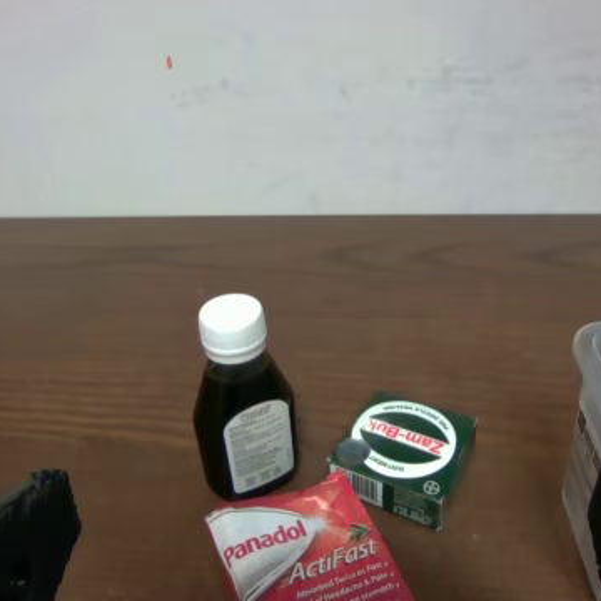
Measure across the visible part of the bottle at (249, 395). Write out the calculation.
Actual size ≈ 4.8 cm
Edge pixels: (197, 399), (292, 393)
Size in the image = sqrt((292 - 197)^2 + (399 - 393)^2) = 95 px
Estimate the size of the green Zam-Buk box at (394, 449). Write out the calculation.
Actual size ≈ 6.2 cm
Edge pixels: (350, 432), (462, 476)
Size in the image = sqrt((462 - 350)^2 + (476 - 432)^2) = 120 px
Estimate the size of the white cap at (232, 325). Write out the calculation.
Actual size ≈ 3.3 cm
Edge pixels: (232, 294), (232, 363)
Size in the image = 363 - 294 = 69 px
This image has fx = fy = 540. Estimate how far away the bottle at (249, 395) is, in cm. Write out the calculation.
Distance = focal length * actual size / size in the image = 540 * 4.8 / 95 = 27.3 cm
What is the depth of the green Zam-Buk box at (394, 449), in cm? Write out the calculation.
Distance = focal length * actual size / size in the image = 540 * 6.2 / 120 = 27.9 cm
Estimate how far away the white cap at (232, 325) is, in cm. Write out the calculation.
Distance = focal length * actual size / size in the image = 540 * 3.3 / 69 = 25.8 cm
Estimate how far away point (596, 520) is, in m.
0.09
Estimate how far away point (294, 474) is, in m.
0.30
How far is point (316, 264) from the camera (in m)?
0.52
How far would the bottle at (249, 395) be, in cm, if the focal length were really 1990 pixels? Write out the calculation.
Distance = focal length * actual size / size in the image = 1990 * 4.8 / 95 = 100.5 cm
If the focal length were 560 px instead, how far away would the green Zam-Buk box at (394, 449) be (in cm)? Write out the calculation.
Distance = focal length * actual size / size in the image = 560 * 6.2 / 120 = 28.9 cm
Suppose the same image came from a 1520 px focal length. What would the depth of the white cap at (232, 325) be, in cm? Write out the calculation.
Distance = focal length * actual size / size in the image = 1520 * 3.3 / 69 = 72.7 cm
